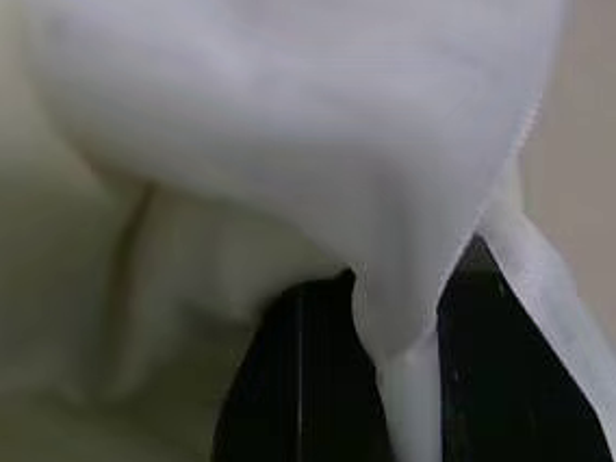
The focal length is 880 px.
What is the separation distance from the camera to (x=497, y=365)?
73mm

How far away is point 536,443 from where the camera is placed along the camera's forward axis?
0.070 meters

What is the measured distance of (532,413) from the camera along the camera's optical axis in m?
0.071

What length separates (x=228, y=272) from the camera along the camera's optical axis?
0.081 metres

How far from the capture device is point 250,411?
0.072 meters

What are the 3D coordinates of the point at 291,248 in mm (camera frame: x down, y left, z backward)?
(1, 2, -79)

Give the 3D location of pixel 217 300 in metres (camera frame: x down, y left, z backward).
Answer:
(0.006, 0.008, -0.081)

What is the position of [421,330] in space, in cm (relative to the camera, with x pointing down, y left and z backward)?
(0.8, -1.0, -7.6)

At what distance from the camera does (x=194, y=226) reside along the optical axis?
3.24 inches

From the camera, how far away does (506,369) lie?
73 millimetres

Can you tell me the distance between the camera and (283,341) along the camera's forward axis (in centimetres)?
7.6

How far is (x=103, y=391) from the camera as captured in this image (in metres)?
0.090
